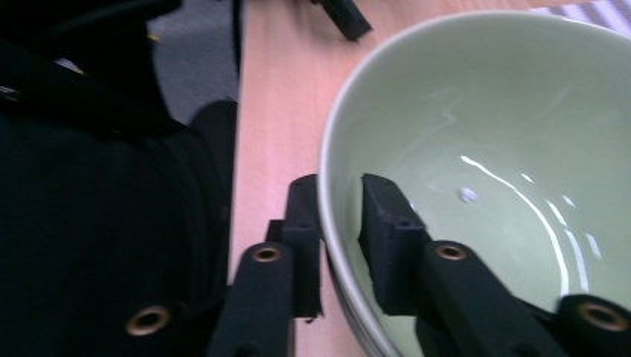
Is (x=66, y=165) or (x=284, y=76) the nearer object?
(x=66, y=165)

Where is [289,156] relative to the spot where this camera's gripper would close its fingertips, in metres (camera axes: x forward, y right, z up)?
(0.109, -0.026, 0.021)

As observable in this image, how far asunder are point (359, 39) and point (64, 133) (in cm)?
23.9

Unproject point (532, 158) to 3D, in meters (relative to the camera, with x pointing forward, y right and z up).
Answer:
(0.152, 0.103, 0.009)

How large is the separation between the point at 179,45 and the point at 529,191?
4.934 ft

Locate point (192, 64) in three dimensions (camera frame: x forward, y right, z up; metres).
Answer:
(1.297, -0.492, 0.457)

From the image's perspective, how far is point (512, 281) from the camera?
145 mm

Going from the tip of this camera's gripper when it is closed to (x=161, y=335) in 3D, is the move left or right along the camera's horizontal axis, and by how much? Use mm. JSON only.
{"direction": "left", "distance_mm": 34}

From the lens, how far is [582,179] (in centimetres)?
13.5

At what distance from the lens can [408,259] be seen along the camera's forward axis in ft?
0.236

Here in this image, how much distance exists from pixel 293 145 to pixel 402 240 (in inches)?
6.43

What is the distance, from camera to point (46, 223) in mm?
183

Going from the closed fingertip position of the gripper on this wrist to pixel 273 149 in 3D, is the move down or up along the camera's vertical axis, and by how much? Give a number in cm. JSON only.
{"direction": "up", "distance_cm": 2.7}

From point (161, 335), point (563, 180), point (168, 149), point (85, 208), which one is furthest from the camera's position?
point (168, 149)

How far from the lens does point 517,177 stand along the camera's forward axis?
0.161 m

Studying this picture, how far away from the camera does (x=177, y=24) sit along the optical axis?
1441mm

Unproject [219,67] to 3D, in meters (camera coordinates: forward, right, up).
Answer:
(1.270, -0.375, 0.436)

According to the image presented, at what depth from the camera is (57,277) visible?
0.174 metres

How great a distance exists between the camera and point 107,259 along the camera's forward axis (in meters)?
0.199

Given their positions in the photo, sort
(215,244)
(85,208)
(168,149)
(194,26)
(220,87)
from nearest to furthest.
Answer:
(85,208) < (215,244) < (168,149) < (220,87) < (194,26)

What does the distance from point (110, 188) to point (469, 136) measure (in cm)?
23.4

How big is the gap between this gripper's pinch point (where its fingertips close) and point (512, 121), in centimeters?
9.3

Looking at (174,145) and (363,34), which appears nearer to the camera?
(363,34)

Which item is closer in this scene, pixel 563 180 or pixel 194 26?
pixel 563 180

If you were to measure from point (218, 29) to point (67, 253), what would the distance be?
4.667 ft

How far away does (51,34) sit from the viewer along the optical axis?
32.0cm
